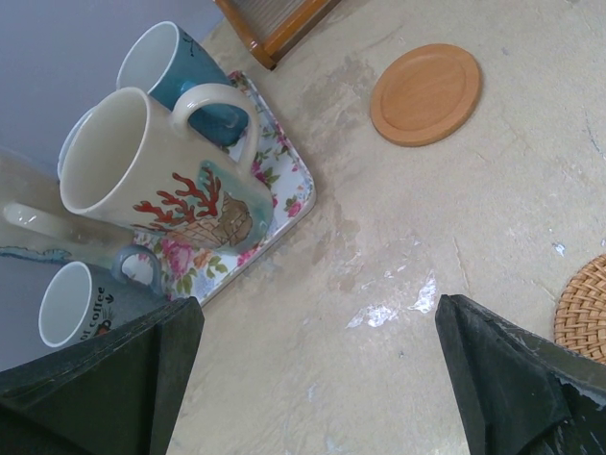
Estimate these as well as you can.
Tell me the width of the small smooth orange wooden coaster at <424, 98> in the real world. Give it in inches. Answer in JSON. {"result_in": 3.5}
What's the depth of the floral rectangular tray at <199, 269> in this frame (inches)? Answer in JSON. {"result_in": 15.4}
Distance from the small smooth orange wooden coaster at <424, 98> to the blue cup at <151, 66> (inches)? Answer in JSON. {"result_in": 9.9}
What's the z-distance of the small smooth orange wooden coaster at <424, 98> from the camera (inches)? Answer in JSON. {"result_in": 12.6}
